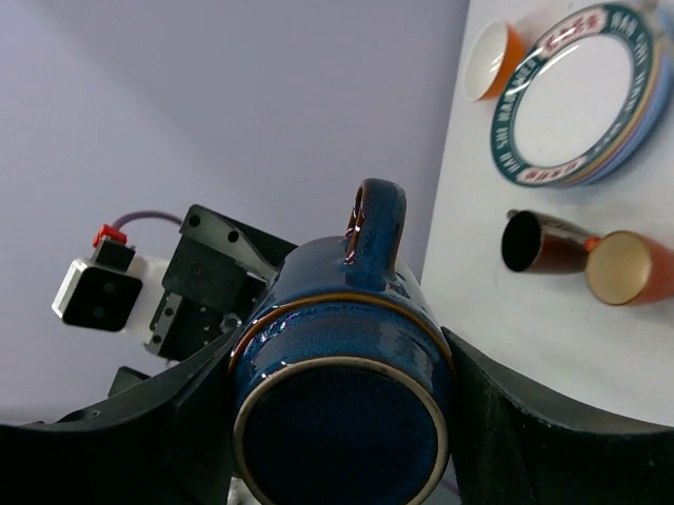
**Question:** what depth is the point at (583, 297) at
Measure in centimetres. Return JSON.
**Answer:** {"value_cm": 44.6}

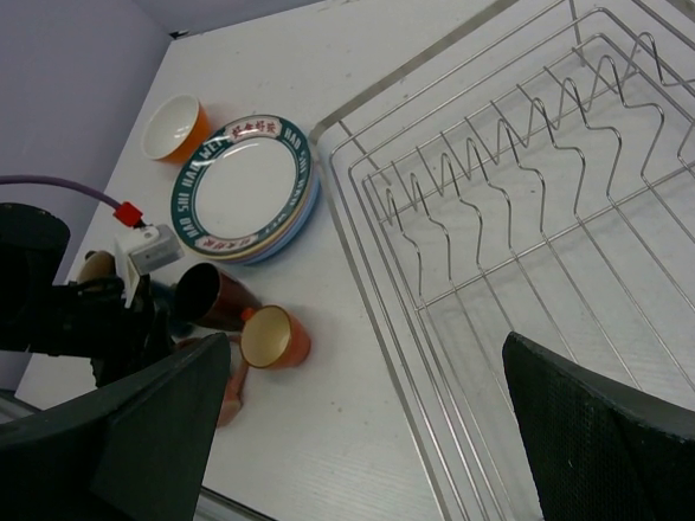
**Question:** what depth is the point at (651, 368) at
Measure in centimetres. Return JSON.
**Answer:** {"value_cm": 33.4}

